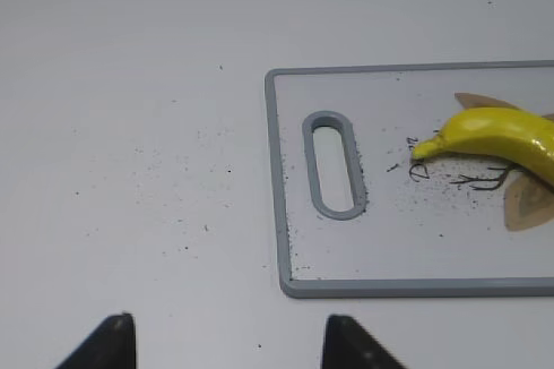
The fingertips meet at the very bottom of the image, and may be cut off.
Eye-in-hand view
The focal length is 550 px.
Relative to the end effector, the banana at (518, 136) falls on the right.
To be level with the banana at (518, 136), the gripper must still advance 29.4 centimeters.
